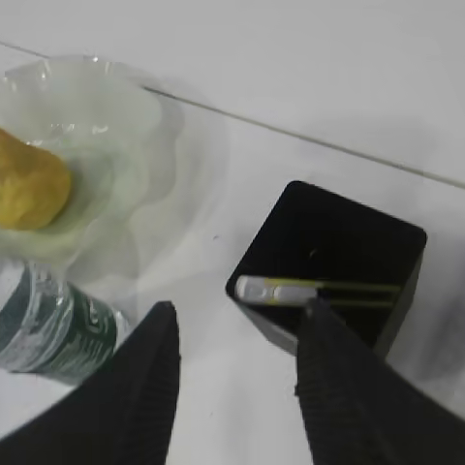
Q1. The pear gets reached by a sideways scan starting at the image centre if the scan goes which way, right or left?
(A) left
(B) right
A1. A

Q2. Does the right side of the frame lie nearer to the pear than the left side does?
(A) no
(B) yes
A2. A

